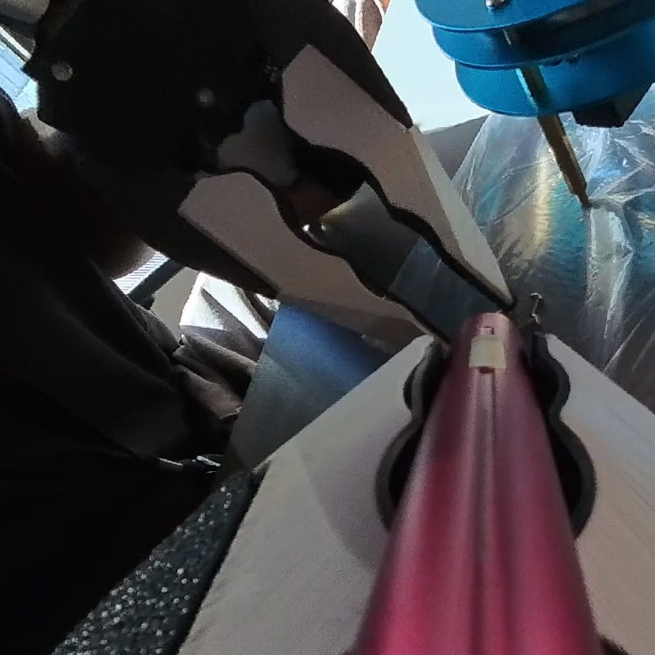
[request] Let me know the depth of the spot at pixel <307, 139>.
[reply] Estimated at 21.6cm.
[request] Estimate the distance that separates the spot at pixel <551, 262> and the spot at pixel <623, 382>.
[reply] About 6.1cm, straight-line.
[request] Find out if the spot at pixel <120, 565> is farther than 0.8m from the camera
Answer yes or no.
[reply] No.
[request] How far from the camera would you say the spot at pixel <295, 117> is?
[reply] Roughly 21.7cm.
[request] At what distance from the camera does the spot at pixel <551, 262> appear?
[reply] Depth: 21.6cm.
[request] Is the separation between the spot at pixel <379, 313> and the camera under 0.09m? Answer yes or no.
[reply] No.
